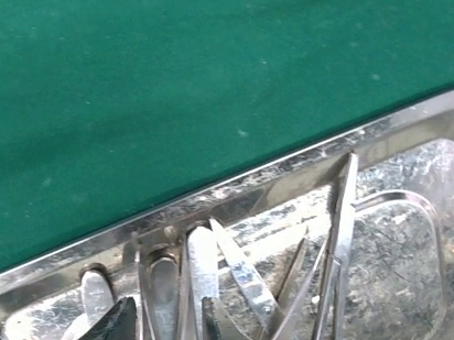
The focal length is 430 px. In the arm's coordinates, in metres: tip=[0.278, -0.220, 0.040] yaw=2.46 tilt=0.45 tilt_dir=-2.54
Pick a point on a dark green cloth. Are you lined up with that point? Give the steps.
Dark green cloth: pixel (21, 107)
Where the gripper would land: (163, 268)
Gap right in the picture ~ -0.045 m
Gap up in the picture ~ 0.064 m
Picture right, in the arm's axes = (cos(yaw), sin(yaw)) = (cos(2.46), sin(2.46)) = (-0.777, 0.630)
Picture up, in the arm's axes = (-sin(yaw), cos(yaw)) = (-0.630, -0.777)
Move = gap right * picture right + gap up * picture up = -0.045 * (-0.777, 0.630) + 0.064 * (-0.630, -0.777) = (-0.005, -0.078) m
New position = tip + move = (0.278, -0.220) + (-0.005, -0.078) = (0.273, -0.298) m
Distance to move = sqrt((-0.005)**2 + (-0.078)**2) = 0.078 m
Lined up (within 0.02 m)? 0.078 >= 0.02, so no
